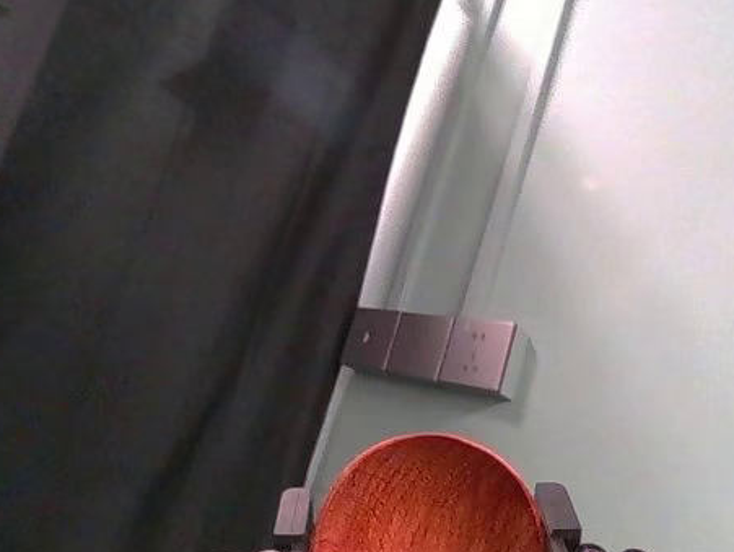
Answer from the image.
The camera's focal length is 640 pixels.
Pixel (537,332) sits 761 mm from the camera.
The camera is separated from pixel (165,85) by 828 mm.
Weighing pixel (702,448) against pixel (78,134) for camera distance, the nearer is pixel (702,448).
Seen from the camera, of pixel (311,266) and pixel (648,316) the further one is pixel (311,266).
